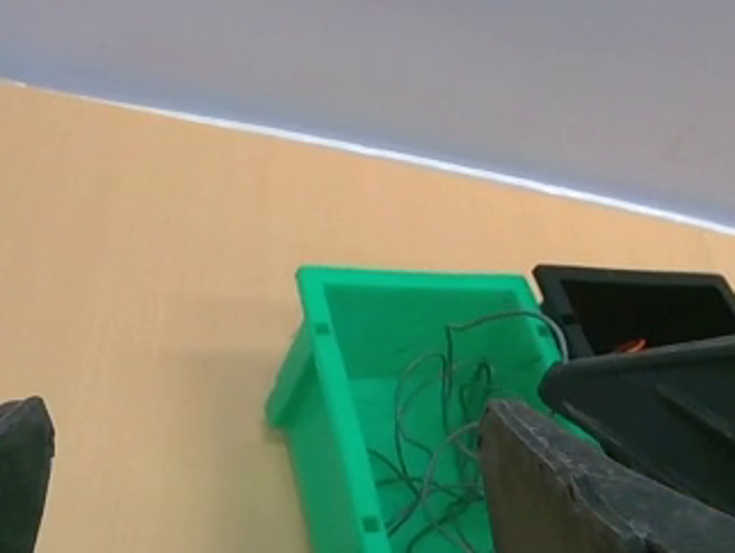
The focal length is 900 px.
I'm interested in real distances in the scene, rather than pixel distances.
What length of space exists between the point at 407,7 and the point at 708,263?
0.270 metres

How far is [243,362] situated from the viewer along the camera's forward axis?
17.96 inches

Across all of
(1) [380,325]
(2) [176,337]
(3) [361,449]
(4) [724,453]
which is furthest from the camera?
(2) [176,337]

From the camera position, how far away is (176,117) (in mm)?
564

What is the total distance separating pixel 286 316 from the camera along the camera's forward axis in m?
0.484

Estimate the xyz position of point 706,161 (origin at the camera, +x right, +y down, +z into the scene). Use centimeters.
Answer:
(22.4, -7.6, 61.4)

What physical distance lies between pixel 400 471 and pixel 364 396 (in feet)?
0.147

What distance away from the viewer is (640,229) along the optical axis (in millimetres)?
621

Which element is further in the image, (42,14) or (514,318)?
(42,14)

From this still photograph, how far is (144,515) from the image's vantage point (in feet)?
1.271

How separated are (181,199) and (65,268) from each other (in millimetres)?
86

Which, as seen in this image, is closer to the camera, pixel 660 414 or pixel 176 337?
pixel 660 414

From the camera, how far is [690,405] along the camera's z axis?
28.2 cm

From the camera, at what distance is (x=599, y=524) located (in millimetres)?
93

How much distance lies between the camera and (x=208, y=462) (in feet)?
1.357

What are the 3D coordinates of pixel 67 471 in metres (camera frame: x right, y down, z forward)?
(-0.135, 0.088, 0.389)

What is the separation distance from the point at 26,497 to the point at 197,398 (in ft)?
1.000

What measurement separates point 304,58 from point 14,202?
0.191 metres

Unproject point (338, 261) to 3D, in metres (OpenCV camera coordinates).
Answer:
(-0.017, -0.008, 0.522)

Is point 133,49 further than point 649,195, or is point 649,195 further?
point 649,195

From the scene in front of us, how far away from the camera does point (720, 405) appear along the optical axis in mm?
280

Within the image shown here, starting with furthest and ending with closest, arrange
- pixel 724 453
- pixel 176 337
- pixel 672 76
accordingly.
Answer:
1. pixel 672 76
2. pixel 176 337
3. pixel 724 453

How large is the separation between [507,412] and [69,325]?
0.349 metres
